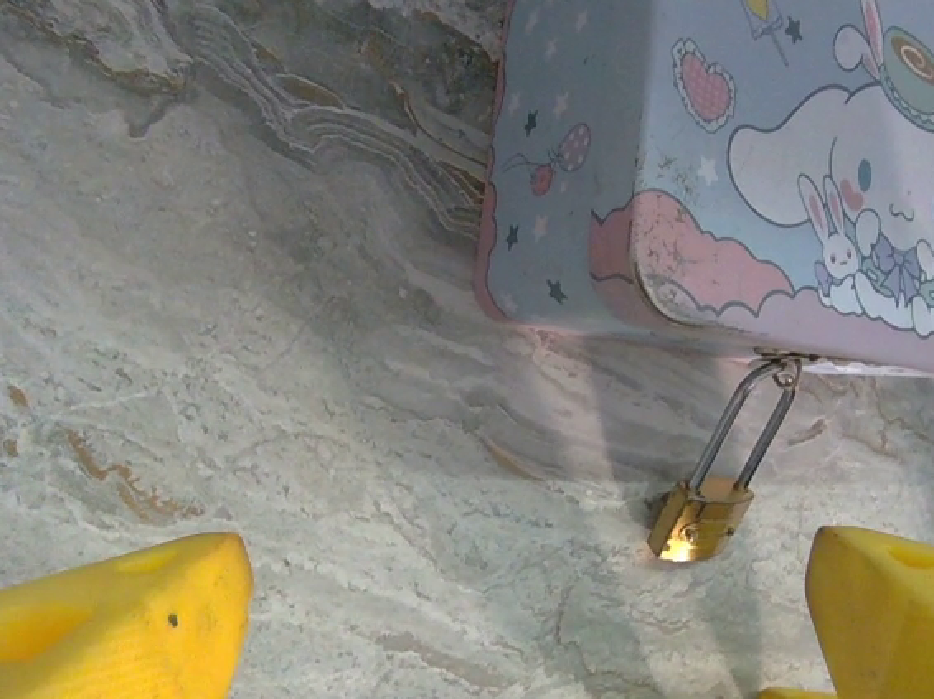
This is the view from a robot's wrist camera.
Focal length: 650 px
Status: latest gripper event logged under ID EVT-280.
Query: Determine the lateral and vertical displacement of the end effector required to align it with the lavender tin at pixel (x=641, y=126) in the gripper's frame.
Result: right 2.2 cm and up 5.2 cm
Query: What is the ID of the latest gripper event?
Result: The latest gripper event ID is EVT-280.
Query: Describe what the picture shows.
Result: A pastel box decorated with cartoon characters sits on a marbled stone-look surface with a padlock hanging from its edge, while two gripper fingers reach in from below.
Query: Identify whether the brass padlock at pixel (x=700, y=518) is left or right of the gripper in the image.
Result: right
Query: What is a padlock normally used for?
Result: It is used to keep something locked so that others cannot open it.
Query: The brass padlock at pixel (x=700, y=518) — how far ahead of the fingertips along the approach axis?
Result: 9.0 cm
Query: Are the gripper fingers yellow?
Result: Yes, they are yellow.
